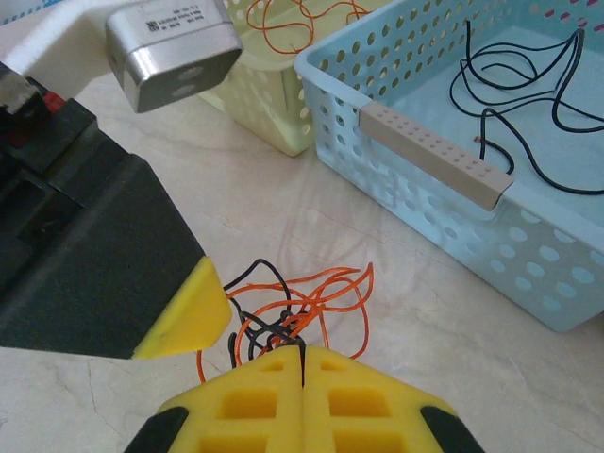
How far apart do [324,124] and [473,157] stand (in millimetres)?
108

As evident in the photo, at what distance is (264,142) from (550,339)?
23.4 cm

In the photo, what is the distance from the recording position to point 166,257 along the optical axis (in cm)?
10.5

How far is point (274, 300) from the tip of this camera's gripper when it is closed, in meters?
0.13

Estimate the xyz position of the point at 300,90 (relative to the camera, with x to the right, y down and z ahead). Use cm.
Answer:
(0.2, -9.0, 24.2)

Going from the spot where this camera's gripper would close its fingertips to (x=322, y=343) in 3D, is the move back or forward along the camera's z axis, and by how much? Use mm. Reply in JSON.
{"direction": "forward", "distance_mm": 110}

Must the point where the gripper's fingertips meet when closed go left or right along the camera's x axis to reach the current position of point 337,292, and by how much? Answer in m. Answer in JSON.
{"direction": "right", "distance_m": 0.021}

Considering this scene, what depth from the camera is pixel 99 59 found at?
0.402 ft

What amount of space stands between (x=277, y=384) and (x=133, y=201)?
0.201 feet

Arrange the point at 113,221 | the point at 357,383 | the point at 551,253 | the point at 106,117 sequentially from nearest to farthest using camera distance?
the point at 357,383 < the point at 113,221 < the point at 551,253 < the point at 106,117

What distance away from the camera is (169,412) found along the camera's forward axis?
0.203 feet

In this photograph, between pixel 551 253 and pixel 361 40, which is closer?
pixel 551 253

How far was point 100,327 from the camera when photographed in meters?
0.10

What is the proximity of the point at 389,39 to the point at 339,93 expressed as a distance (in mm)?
101

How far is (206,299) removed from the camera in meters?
0.12

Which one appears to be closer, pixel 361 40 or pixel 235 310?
pixel 235 310

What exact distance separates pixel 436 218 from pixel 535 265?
0.181 ft

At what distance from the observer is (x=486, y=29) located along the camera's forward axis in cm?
34.2

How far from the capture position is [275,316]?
0.21 metres

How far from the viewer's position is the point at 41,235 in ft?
0.31

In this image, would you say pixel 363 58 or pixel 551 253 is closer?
pixel 551 253

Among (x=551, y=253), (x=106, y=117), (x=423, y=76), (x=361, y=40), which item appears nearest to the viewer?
(x=551, y=253)

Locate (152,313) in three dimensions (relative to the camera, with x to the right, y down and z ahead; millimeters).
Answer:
(-41, 24, 104)

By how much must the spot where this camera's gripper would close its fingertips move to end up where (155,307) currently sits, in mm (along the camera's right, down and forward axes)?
(-42, -13, 11)

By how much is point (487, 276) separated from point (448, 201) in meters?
0.05

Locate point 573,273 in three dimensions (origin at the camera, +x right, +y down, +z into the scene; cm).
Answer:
(11.7, 1.9, 15.6)

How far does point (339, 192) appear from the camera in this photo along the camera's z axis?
266 mm
